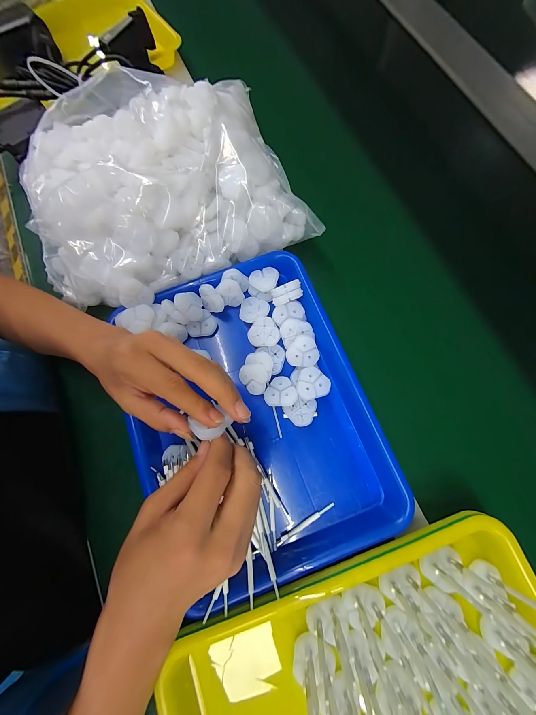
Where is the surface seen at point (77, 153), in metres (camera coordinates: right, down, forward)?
(-0.238, -0.254, 0.322)

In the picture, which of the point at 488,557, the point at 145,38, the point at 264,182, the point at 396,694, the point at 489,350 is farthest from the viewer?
the point at 489,350

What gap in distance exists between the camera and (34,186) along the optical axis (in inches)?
12.67

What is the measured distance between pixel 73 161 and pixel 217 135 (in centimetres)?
19.2

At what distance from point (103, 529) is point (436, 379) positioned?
75.0 cm

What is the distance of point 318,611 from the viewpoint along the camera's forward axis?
0.235 m

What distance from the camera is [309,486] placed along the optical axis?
28.1 centimetres

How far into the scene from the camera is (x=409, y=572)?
0.782 ft

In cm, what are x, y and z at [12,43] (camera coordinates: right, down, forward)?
(-43.3, -53.2, 43.8)

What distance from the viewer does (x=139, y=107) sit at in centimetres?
29.5

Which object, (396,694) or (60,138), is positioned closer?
(396,694)

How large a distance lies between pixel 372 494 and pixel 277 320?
0.716 ft

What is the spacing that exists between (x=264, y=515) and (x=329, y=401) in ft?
0.460

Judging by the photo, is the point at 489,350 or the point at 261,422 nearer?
the point at 261,422

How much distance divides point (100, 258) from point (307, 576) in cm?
39.5

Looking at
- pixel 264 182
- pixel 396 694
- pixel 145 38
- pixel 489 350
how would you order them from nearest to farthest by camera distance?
pixel 396 694, pixel 264 182, pixel 145 38, pixel 489 350

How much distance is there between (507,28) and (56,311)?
5.572ft

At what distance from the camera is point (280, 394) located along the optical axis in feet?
0.951

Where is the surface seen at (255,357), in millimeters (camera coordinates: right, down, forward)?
(-14, 0, 292)

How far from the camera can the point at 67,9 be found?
505mm

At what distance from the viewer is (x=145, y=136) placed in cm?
29.0

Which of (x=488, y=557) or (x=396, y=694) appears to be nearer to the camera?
(x=396, y=694)

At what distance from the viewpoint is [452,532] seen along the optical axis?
0.235 metres
